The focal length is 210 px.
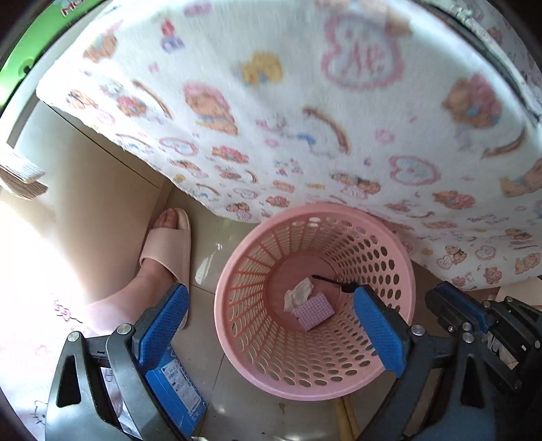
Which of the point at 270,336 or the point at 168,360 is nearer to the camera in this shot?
the point at 270,336

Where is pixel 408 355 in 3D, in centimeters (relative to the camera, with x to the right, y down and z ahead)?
(5.4, 5.0, 5.6)

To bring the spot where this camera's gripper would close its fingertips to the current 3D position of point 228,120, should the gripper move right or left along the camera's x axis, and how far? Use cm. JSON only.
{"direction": "left", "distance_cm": 2.2}

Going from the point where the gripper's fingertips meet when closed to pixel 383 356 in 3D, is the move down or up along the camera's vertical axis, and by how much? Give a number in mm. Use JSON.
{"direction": "down", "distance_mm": 23}

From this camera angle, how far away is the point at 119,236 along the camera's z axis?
323 mm

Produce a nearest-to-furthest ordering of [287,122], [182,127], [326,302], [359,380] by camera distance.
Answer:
[287,122], [182,127], [359,380], [326,302]

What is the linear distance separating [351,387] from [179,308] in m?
0.23

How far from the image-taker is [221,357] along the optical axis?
40.4 centimetres

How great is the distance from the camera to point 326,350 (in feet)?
0.96

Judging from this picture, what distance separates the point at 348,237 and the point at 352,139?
22.4 cm

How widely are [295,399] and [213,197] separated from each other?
291 mm

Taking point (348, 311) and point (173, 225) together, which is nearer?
point (348, 311)

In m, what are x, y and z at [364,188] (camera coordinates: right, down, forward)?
(0.071, -0.028, 0.143)

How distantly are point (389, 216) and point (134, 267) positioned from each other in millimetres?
483

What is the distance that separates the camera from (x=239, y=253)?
0.23 m

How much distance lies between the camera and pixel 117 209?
301 millimetres

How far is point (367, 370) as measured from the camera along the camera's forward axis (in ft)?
0.64

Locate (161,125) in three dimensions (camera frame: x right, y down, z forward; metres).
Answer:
(-0.072, -0.068, 0.114)

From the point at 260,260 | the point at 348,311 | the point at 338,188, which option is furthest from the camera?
the point at 348,311

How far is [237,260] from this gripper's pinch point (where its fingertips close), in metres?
0.10

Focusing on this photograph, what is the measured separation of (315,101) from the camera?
2.68 inches

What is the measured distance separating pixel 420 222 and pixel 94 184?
427 mm

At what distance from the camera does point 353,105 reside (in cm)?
6.2

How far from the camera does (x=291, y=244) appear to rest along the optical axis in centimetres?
35.3

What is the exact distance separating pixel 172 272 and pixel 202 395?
34.1cm

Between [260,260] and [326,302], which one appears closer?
[260,260]

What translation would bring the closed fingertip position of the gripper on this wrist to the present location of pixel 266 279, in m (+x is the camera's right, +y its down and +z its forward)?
(-0.006, 0.073, 0.286)
